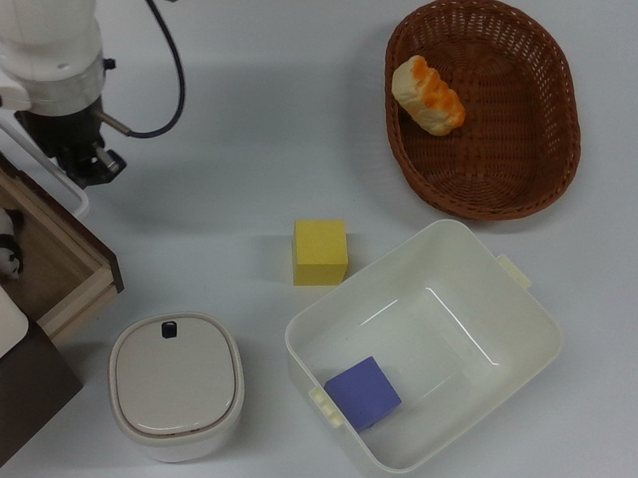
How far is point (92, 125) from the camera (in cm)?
66.9
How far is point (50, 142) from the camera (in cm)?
66.8
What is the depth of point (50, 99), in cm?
59.8
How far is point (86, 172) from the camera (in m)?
0.751
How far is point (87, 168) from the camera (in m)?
0.753
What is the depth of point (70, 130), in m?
0.654
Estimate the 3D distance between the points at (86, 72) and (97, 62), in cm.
1.7
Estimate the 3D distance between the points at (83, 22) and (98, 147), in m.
0.175
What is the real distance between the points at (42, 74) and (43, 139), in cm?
10.7
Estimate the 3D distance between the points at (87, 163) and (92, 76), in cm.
16.8
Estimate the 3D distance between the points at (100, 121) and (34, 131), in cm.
6.0
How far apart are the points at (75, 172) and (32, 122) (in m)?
0.110
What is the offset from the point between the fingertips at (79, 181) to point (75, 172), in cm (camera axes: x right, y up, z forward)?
0.8, 0.4, -5.0
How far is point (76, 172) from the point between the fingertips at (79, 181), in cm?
5.1
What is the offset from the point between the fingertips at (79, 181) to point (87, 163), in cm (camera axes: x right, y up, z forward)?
2.1, 1.4, -4.9
